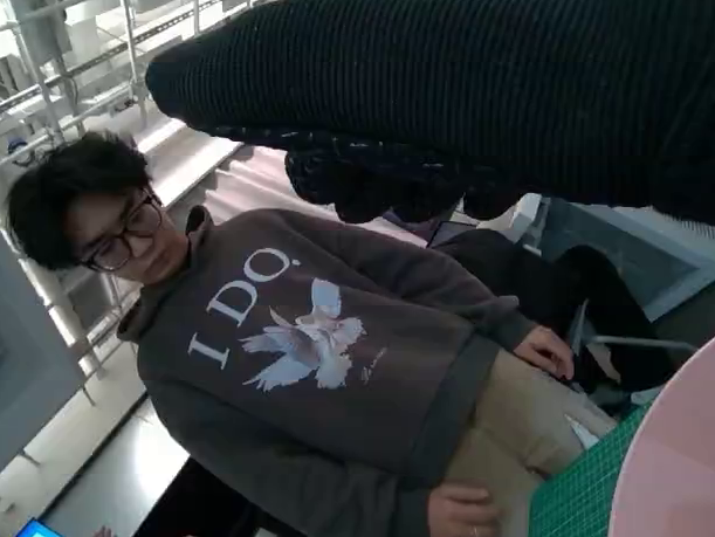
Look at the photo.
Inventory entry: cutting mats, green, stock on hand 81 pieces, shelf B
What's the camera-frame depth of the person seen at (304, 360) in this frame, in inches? around 25.3 in
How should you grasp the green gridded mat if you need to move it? Pinch it gently by an edge
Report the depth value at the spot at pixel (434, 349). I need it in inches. around 26.2 in
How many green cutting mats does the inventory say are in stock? 81 pieces
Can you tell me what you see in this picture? A tilted view shows a dark-haired man in glasses, a dark printed sweatshirt and tan trousers, with a ribbed black object above him and a green mat and a pink rounded object at the lower right.
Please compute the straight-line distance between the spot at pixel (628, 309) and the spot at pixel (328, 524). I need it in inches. around 52.2 in
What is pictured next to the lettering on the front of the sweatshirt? White birds
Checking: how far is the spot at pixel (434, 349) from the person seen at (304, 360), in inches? around 7.2 in
